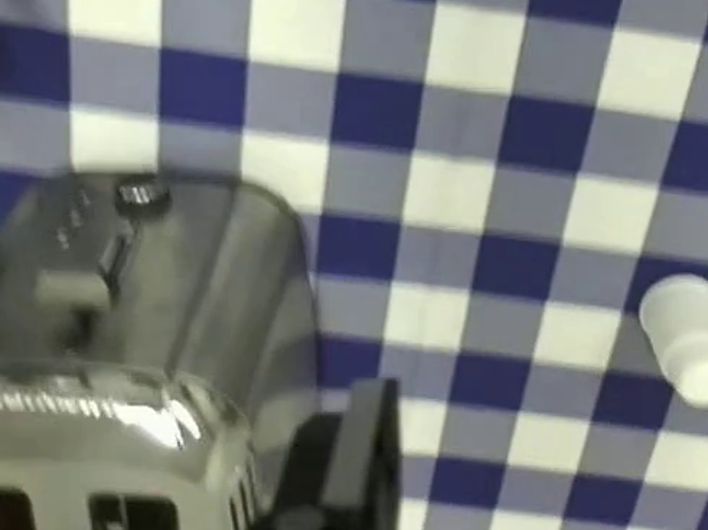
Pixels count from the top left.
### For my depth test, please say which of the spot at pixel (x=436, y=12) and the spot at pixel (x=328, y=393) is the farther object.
The farther one is the spot at pixel (x=328, y=393).

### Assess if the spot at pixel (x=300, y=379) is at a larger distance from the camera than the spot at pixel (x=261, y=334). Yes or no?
Yes.

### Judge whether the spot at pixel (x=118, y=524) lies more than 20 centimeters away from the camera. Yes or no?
Yes.

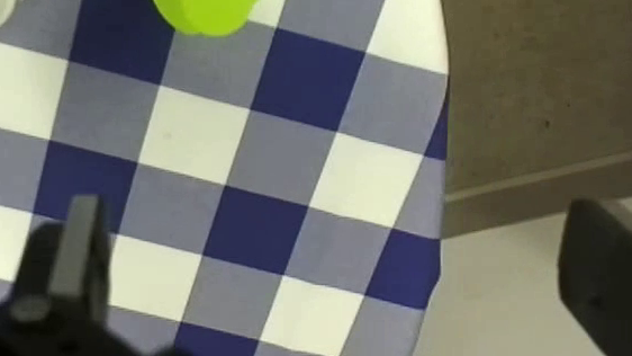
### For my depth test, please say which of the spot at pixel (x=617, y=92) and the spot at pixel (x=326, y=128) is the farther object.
The farther one is the spot at pixel (x=617, y=92).

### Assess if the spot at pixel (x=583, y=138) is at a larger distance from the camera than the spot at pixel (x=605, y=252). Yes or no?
Yes.

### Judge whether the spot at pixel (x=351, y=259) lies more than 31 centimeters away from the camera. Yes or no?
Yes.

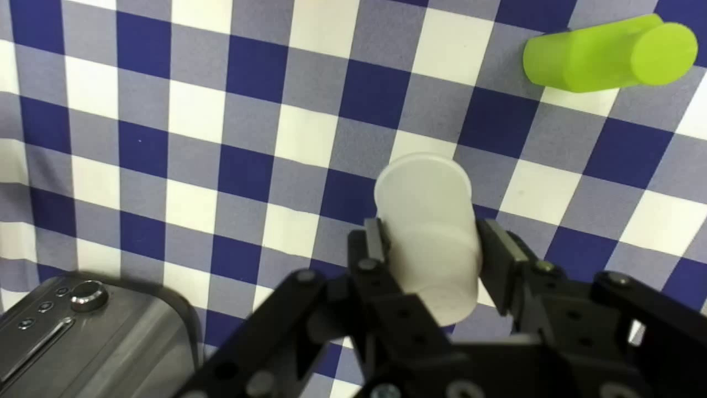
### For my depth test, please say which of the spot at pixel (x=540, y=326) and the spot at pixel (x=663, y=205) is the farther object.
The farther one is the spot at pixel (x=663, y=205).

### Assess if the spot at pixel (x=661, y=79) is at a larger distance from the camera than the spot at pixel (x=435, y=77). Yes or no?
No.

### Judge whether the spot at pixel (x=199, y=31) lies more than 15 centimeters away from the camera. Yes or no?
Yes.

